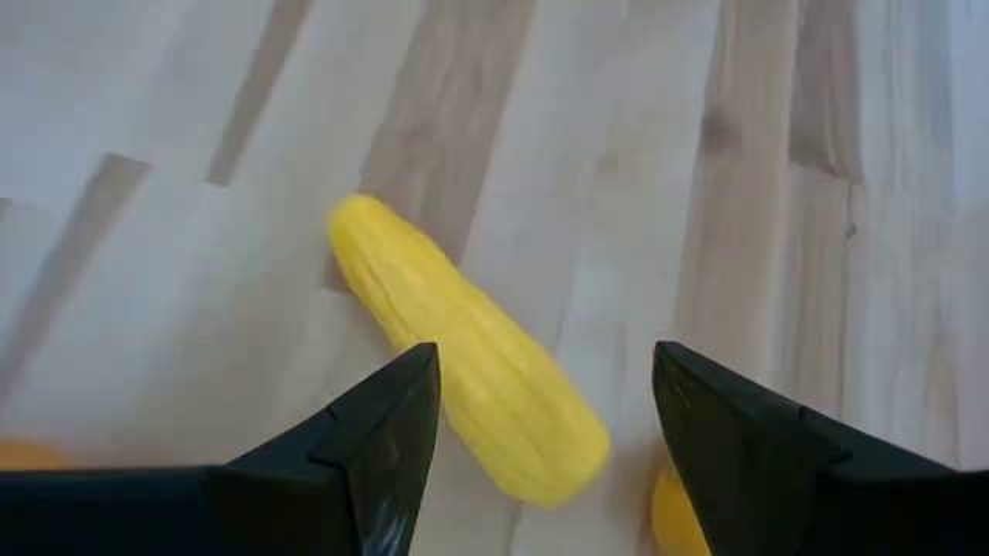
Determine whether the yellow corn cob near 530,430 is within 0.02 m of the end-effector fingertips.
No.
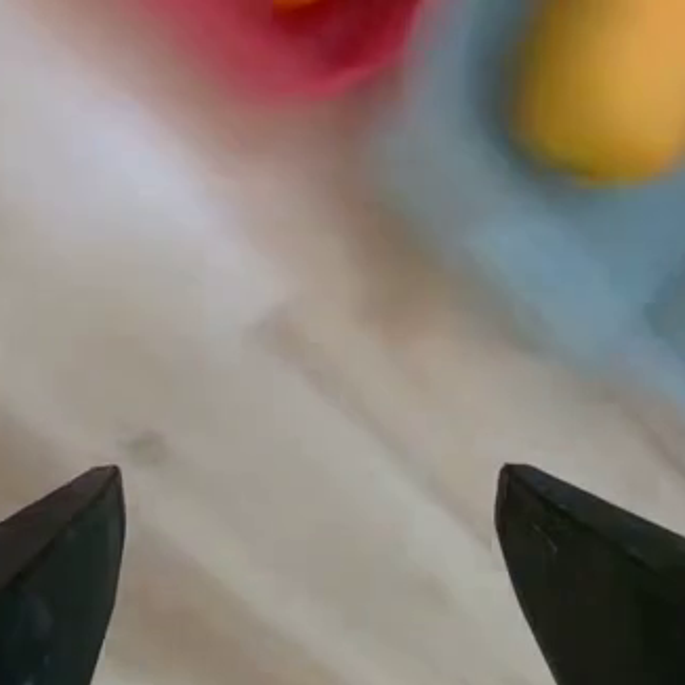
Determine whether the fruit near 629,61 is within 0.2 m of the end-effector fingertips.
Yes.
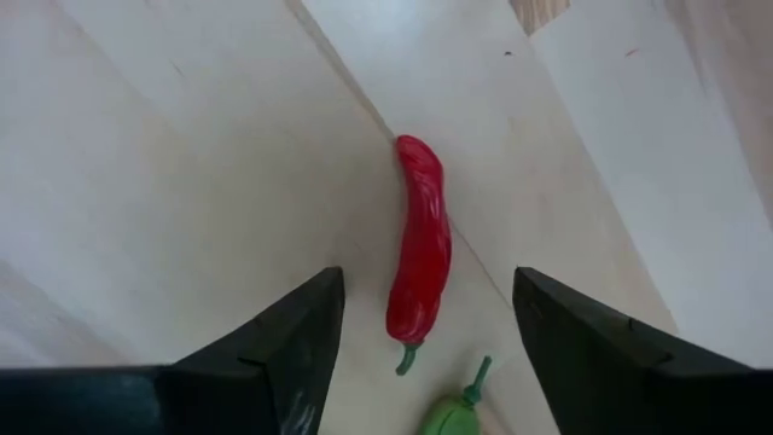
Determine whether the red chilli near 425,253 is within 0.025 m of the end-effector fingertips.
Yes.
